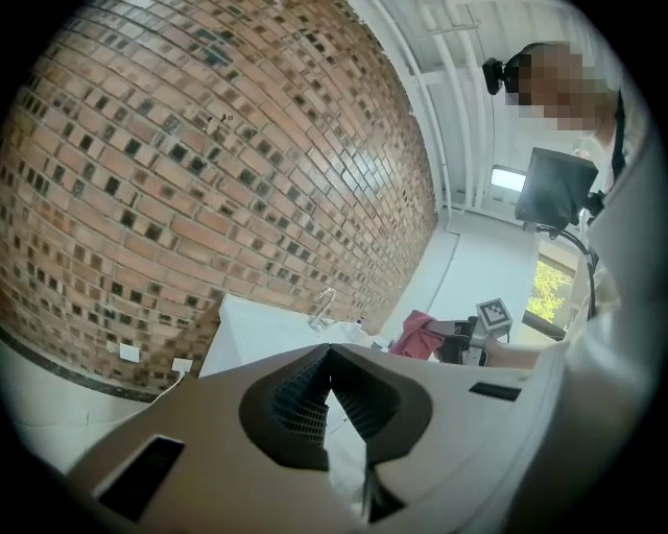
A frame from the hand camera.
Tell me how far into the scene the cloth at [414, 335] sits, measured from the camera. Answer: 31.9 cm
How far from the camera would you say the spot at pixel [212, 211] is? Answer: 42.2 cm
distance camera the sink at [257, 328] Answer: 55.5 cm
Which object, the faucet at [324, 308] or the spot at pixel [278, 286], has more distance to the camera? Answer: The faucet at [324, 308]
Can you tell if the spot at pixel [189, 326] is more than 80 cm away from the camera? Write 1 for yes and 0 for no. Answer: 0
